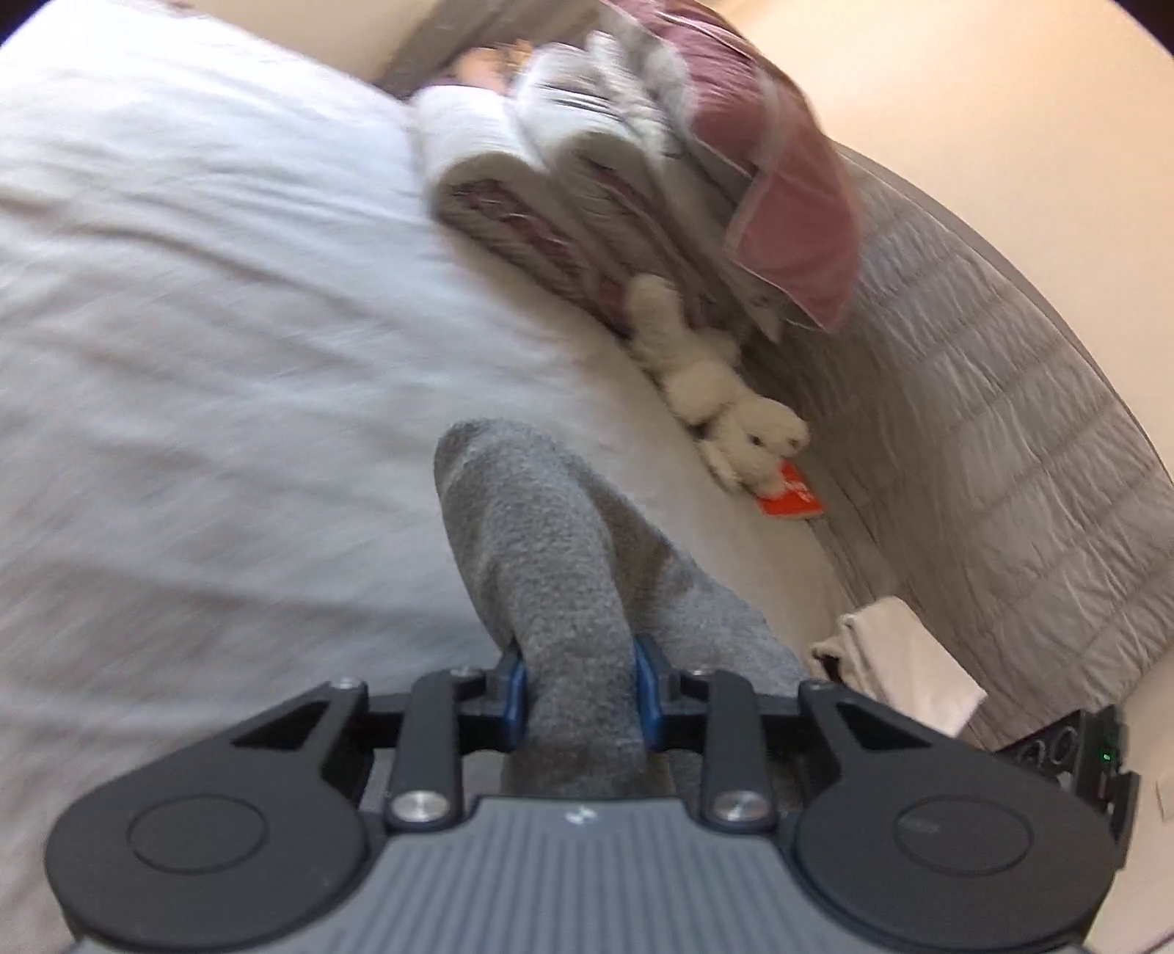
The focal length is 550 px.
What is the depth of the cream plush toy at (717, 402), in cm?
72.7
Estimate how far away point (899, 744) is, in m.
0.074
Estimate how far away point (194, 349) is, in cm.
22.5
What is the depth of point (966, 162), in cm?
80.4
